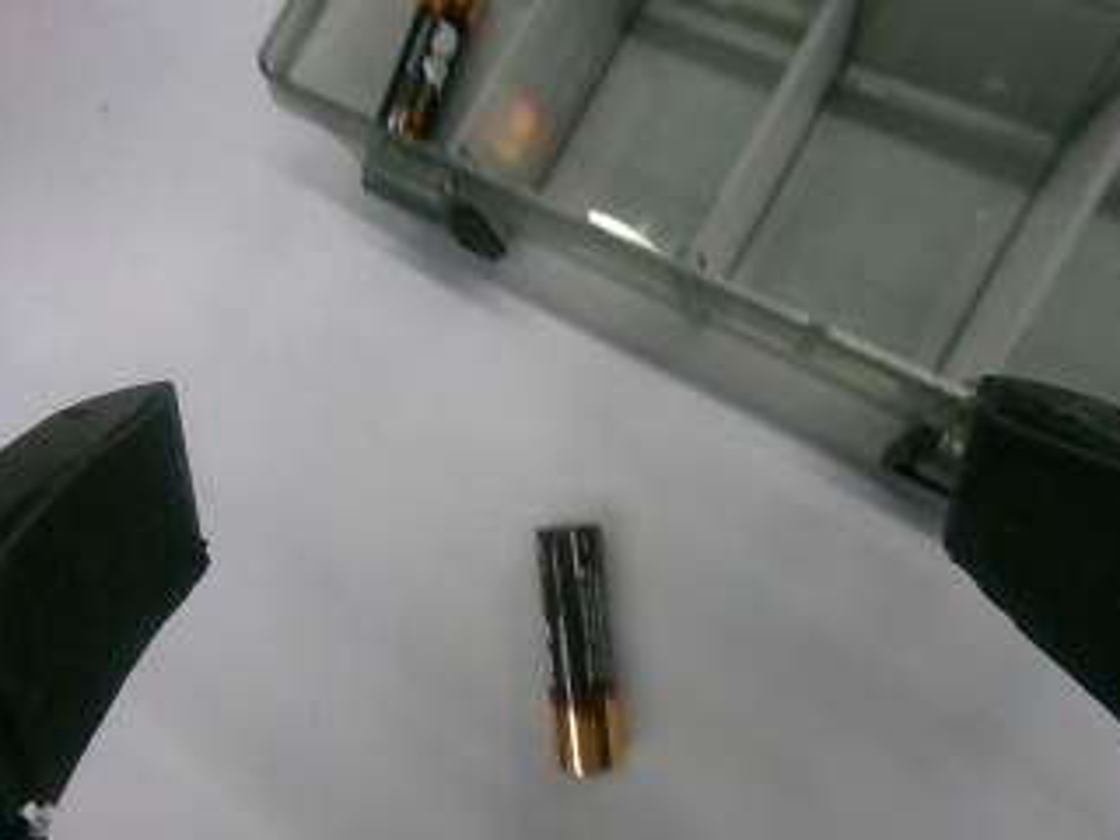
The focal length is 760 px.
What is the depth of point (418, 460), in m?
0.178
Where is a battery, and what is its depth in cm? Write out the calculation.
Pixel: (568, 544)
Opposite edges: (569, 525), (590, 776)
Size in pixels = sqrt((590 - 569)**2 + (776 - 525)**2) = 252 px
Physical size ~ 5.0 cm
Depth = focal length * physical size / size in pixels = 760 * 5.0 / 252 = 15.1 cm
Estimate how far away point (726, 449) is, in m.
0.161
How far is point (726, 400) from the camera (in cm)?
16.2
